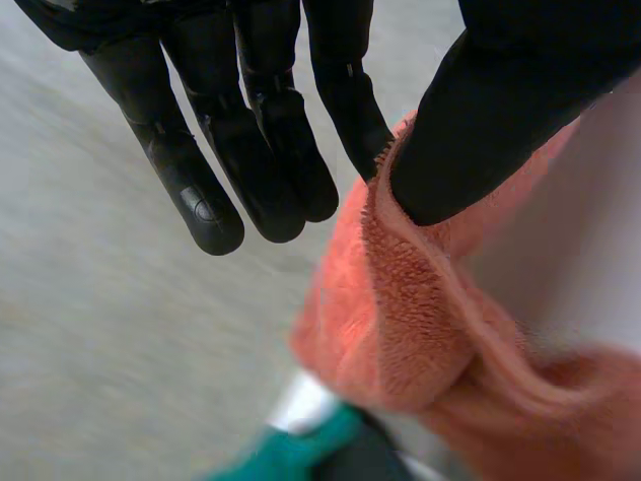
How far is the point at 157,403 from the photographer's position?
1.858 ft

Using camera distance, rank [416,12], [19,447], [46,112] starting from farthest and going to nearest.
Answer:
[416,12] > [46,112] > [19,447]

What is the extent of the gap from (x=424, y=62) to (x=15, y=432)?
0.941m

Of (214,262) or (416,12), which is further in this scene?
(416,12)

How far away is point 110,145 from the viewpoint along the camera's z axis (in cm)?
60.7

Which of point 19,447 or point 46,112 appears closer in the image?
point 19,447

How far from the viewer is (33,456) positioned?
0.508 m

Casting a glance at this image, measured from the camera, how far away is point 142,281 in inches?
23.14

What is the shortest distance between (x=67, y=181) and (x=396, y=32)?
0.685 metres

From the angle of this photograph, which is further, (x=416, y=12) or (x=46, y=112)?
(x=416, y=12)

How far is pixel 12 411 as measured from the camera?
0.509 m

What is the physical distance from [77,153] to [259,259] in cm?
31.3

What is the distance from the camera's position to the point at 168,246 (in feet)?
2.000

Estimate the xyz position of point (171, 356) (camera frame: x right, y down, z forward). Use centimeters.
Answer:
(-21.9, 17.1, 58.3)

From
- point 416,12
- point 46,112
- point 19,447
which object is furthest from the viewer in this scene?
point 416,12

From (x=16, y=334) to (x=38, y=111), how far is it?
0.320 meters

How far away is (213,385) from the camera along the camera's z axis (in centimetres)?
59.6

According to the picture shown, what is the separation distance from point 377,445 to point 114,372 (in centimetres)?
40.4

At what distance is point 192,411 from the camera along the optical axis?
1.901ft

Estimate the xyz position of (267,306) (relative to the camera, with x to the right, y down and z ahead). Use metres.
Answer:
(-0.086, 0.108, 0.644)

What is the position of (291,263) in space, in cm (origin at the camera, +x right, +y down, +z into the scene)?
(-4.9, 3.8, 67.1)

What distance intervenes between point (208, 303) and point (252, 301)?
6.8 cm

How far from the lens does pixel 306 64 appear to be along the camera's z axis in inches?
29.40
